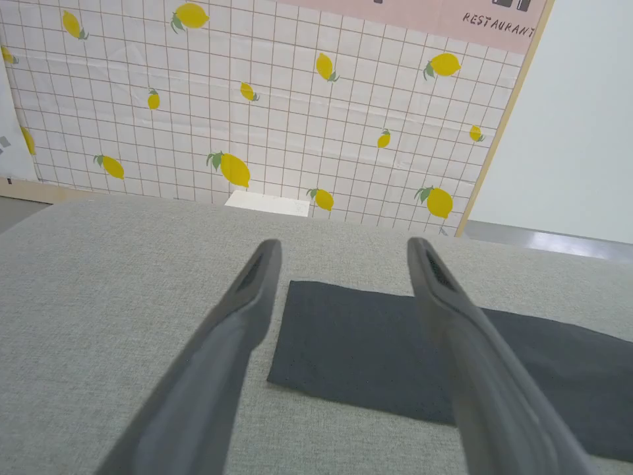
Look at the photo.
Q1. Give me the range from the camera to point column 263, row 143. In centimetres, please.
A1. 85.3 centimetres

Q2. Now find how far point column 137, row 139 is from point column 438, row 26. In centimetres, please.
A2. 80.1 centimetres

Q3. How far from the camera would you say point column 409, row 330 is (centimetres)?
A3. 25.7 centimetres

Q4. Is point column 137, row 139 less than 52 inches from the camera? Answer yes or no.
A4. Yes

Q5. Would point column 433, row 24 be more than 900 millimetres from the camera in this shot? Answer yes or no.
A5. No

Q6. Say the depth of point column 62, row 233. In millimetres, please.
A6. 334 millimetres

